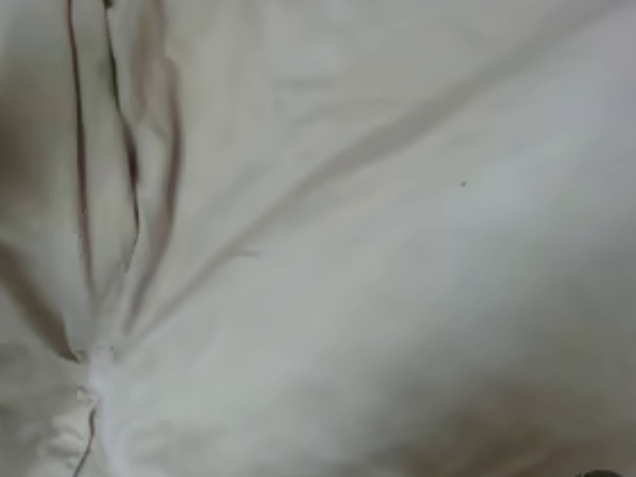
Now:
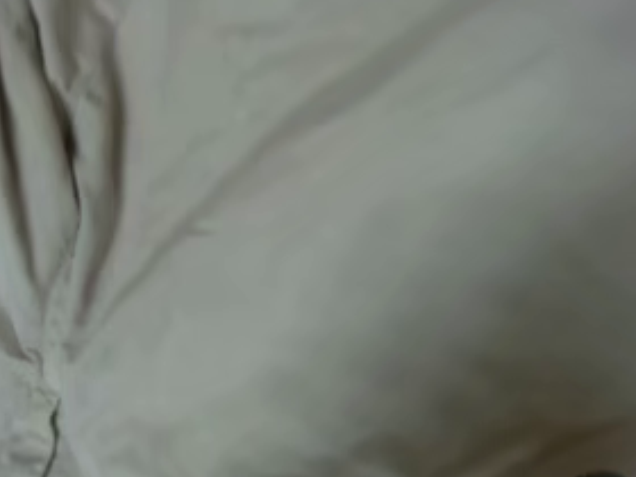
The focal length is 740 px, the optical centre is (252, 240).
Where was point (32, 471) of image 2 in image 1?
[67, 464]
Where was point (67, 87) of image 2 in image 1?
[136, 119]
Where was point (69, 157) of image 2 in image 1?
[132, 181]
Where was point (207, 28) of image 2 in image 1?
[267, 77]
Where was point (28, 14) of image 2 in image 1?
[108, 54]
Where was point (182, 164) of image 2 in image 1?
[234, 193]
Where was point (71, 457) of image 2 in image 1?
[104, 455]
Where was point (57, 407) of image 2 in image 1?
[97, 406]
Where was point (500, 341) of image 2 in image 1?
[507, 367]
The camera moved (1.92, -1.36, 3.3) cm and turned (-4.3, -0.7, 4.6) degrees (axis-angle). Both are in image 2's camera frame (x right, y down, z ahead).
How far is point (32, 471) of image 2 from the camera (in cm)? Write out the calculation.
Match in image 1: (67, 464)
Lens distortion: small
Without the rotation = (67, 464) rotated by (4.3, 0.7, -4.6) degrees = (96, 417)
Disparity in x = 96 − 32 = 64 px
Pixels from centre = 96 − 252 = -156 px
Depth = (focal length × move right − pixels from centre × move ahead) / disparity = (740 × 1.92 − (-156) × 3.3) / 64 = (1420.8 − (-514.8)) / 64 = 1935.6 / 64 = 30.2 cm
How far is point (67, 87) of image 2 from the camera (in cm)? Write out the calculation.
Match in image 1: (136, 119)
Lens distortion: small
Without the rotation = (136, 119) rotated by (4.3, 0.7, -4.6) degrees = (132, 71)
Disparity in x = 132 − 67 = 65 px
Pixels from centre = 132 − 252 = -120 px
Depth = (focal length × move right − pixels from centre × move ahead) / disparity = (740 × 1.92 − (-120) × 3.3) / 65 = (1420.8 − (-396)) / 65 = 1816.8 / 65 = 28.0 cm
